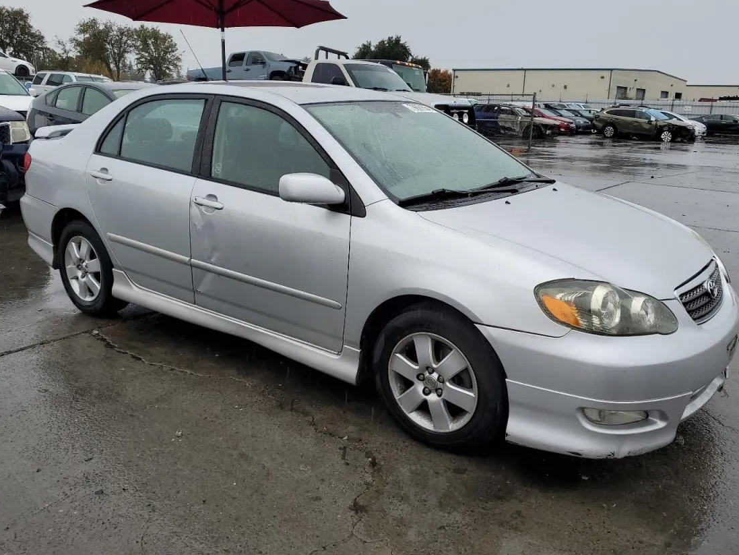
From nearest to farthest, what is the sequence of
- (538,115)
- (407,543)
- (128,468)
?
(407,543)
(128,468)
(538,115)

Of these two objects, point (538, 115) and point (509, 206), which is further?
point (538, 115)

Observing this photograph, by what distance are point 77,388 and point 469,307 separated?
7.28 feet

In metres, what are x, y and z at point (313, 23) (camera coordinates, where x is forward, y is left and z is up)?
(10.25, 0.87, 3.96)

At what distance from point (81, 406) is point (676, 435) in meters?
2.92

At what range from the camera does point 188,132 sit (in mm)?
3836

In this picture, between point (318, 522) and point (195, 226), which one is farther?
point (195, 226)

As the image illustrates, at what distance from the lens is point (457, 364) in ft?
9.19

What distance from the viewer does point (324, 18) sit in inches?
396

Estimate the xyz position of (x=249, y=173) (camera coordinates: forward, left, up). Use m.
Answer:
(3.52, 0.64, 0.55)

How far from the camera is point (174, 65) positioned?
5361 centimetres

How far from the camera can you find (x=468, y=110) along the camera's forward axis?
1726 cm

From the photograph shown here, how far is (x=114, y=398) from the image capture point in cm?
348

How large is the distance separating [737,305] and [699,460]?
77 centimetres

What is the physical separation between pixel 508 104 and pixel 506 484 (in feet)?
84.1

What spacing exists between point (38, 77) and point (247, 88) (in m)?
27.4

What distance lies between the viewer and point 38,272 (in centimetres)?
566

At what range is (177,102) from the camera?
3974 millimetres

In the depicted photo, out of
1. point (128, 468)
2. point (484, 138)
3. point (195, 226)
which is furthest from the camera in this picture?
point (484, 138)

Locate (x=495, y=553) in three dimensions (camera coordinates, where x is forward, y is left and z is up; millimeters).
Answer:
(2384, -453, -988)

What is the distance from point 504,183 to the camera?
3630 millimetres

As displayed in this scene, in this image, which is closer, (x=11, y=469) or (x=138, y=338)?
(x=11, y=469)

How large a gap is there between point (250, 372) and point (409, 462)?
1.25m
